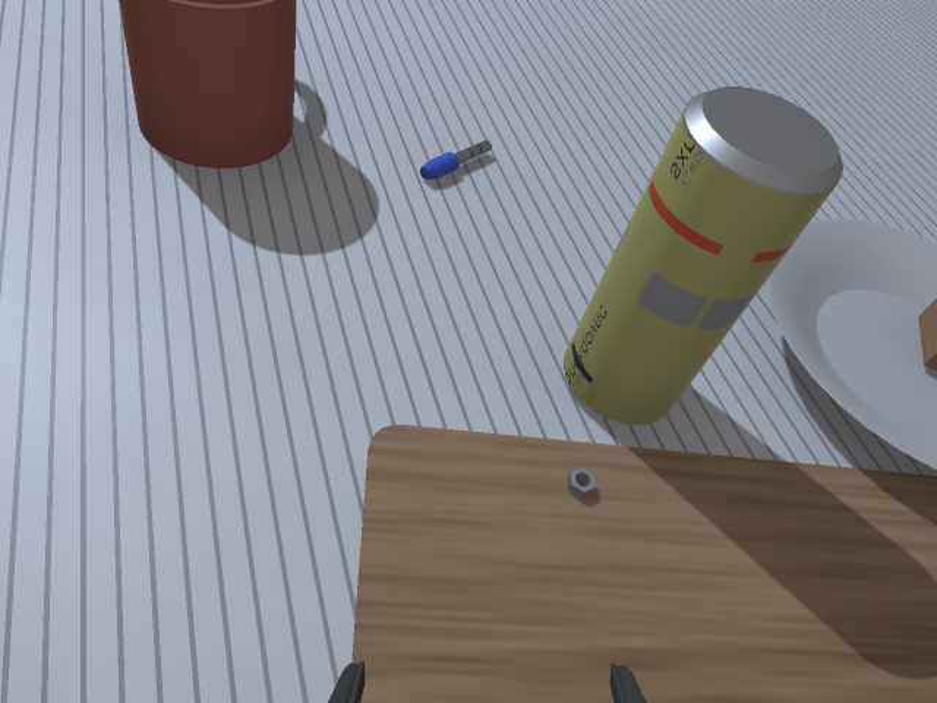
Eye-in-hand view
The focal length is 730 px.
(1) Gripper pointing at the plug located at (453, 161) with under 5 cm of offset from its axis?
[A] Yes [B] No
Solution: B
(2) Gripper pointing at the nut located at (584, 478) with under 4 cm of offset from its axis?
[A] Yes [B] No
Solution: B
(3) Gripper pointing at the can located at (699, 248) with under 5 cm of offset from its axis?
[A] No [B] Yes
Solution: A
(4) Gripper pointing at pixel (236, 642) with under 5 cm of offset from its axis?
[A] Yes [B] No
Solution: B
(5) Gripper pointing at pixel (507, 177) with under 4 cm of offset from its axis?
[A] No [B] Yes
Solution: A
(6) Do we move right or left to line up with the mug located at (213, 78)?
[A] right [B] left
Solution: B
